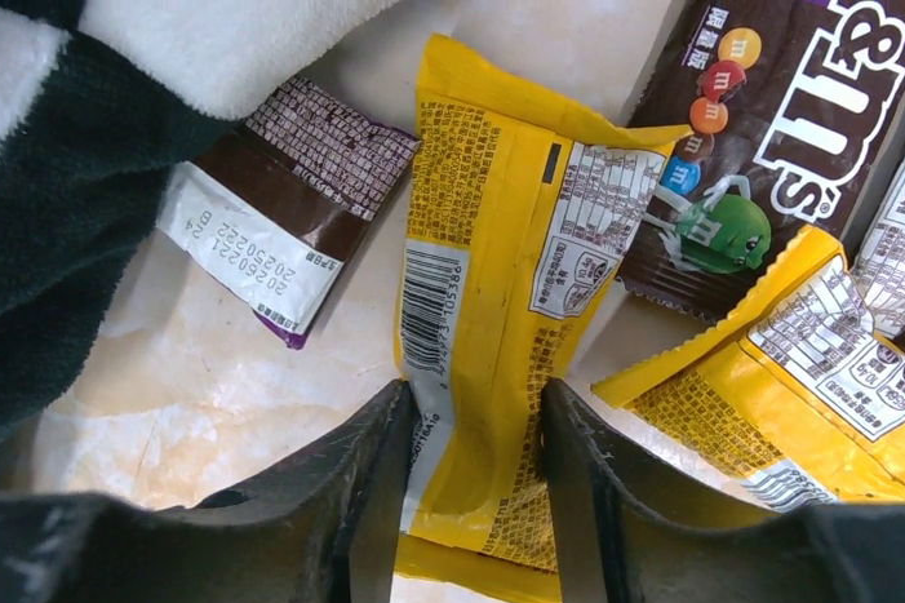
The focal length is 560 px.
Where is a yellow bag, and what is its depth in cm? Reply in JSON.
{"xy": [487, 258], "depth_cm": 12.6}
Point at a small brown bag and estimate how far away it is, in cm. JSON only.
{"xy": [293, 205], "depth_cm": 13.6}
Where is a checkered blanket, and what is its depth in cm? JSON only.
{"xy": [22, 194], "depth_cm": 10.1}
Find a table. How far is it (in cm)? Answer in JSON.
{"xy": [203, 375], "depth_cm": 16.4}
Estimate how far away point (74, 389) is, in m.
0.17
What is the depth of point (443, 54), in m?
0.13
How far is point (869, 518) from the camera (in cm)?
3.3
